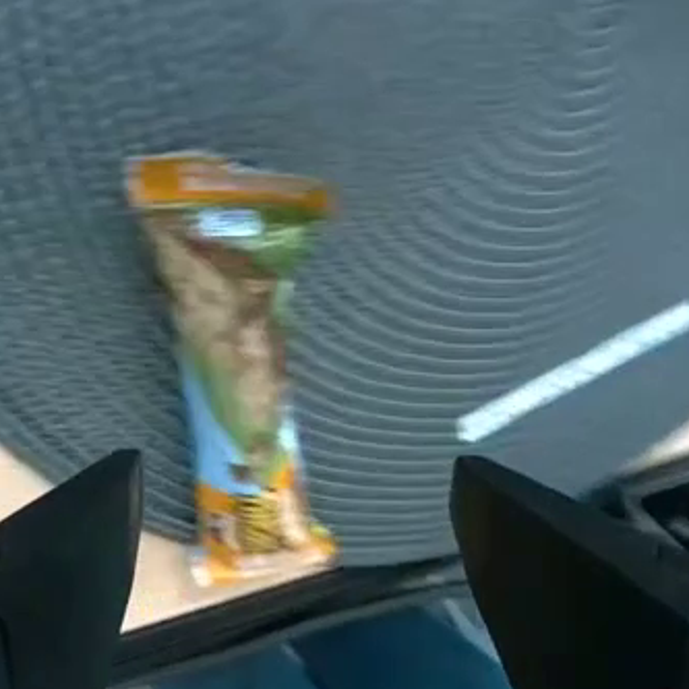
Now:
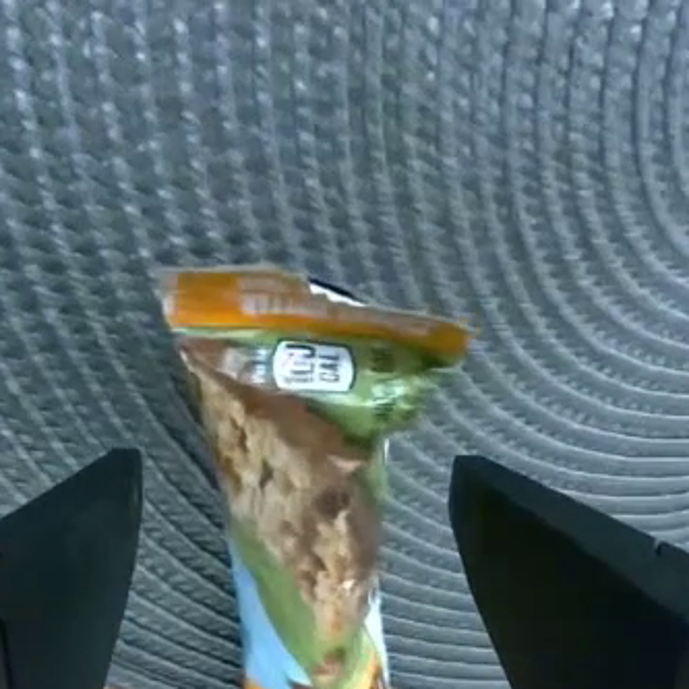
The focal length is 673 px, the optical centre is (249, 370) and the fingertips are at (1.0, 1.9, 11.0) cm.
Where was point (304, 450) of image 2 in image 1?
[228, 278]
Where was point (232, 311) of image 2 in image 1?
[175, 188]
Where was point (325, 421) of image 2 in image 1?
[240, 257]
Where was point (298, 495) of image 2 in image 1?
[227, 311]
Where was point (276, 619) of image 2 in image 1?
[216, 411]
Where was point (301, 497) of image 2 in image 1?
[228, 312]
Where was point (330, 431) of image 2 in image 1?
[244, 264]
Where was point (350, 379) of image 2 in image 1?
[256, 229]
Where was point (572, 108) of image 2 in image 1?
[400, 52]
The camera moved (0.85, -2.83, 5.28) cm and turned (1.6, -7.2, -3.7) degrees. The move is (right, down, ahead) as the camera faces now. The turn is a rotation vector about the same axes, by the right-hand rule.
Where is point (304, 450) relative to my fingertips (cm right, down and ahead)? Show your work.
Match in image 1: (228, 278)
Lens distortion: small
Without the rotation = (228, 278) rotated by (-1.6, 7.2, 3.7) degrees = (318, 298)
Disparity in y = 298 - 450 = -152 px
Pixels from centre = 298 - 370 = -72 px
Depth = (focal length * move down - pixels from centre * move ahead) / disparity = (673 * (-2.83) - (-72) * 5.28) / (-152) = (-1904.59 - (-380.16)) / (-152) = -1524.43 / (-152) = 10.0 cm
Right of the camera = (x - centre x) * depth / focal length = (304 - 249) * 10.0 / 673 = 0.8 cm
Down from the camera = (y - centre y) * depth / focal length = (450 - 370) * 10.0 / 673 = 1.2 cm
Offset = (right, down, depth) - fingertips = (0.8, 1.2, 10.0) - (1.0, 1.9, 11.0) = (-0.2, -0.7, -1.0) cm
Would closing now pinch that exact spot? maybe
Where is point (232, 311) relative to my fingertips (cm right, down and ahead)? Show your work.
Match in image 1: (175, 188)
Lens distortion: small
Without the rotation = (175, 188) rotated by (-1.6, 7.2, 3.7) degrees = (271, 207)
Disparity in y = 207 - 311 = -104 px
Pixels from centre = 207 - 370 = -163 px
Depth = (focal length * move down - pixels from centre * move ahead) / disparity = (673 * (-2.83) - (-163) * 5.28) / (-104) = (-1904.59 - (-860.64)) / (-104) = -1043.95 / (-104) = 10.0 cm
Right of the camera = (x - centre x) * depth / focal length = (232 - 249) * 10.0 / 673 = -0.3 cm
Down from the camera = (y - centre y) * depth / focal length = (311 - 370) * 10.0 / 673 = -0.9 cm
Offset = (right, down, depth) - fingertips = (-0.3, -0.9, 10.0) - (1.0, 1.9, 11.0) = (-1.3, -2.8, -1.0) cm
Would closing now pinch that exact spot? no
